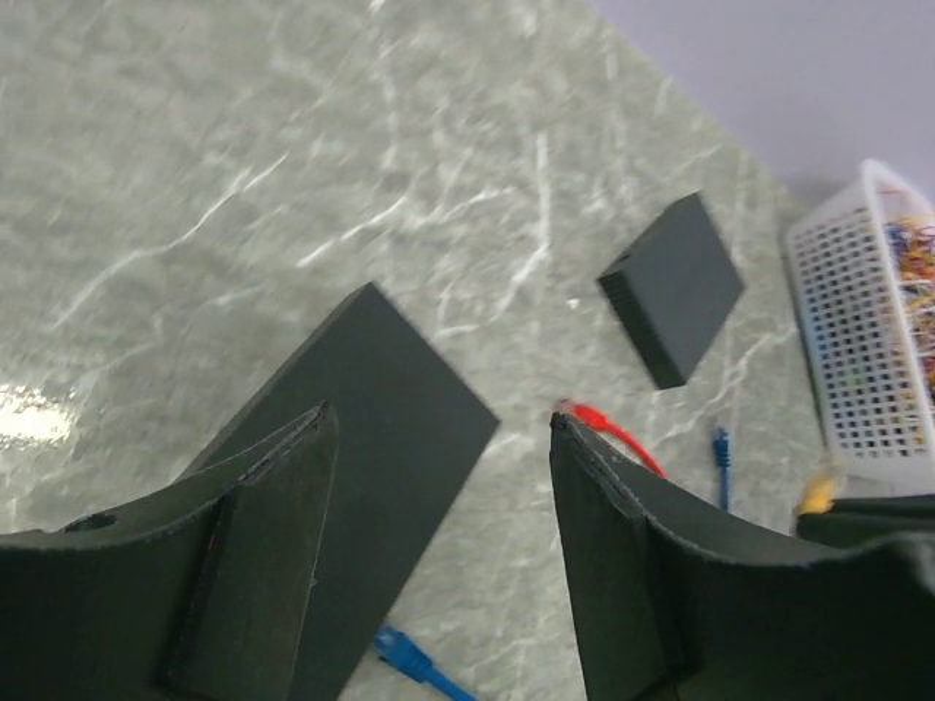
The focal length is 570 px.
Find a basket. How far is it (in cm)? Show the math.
Position in the image: (871, 390)
Opposite edges: (859, 178), (859, 476)
Span in pixels = 476 - 178 = 298 px
Physical span ≈ 30.0 cm
Distance from the camera = focal length · physical span / span in pixels = 570 · 30.0 / 298 = 57.4 cm
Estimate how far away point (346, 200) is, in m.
0.298
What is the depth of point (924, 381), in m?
0.512
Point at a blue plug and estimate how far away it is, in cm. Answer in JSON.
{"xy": [398, 649], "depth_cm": 24.4}
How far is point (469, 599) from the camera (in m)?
0.293
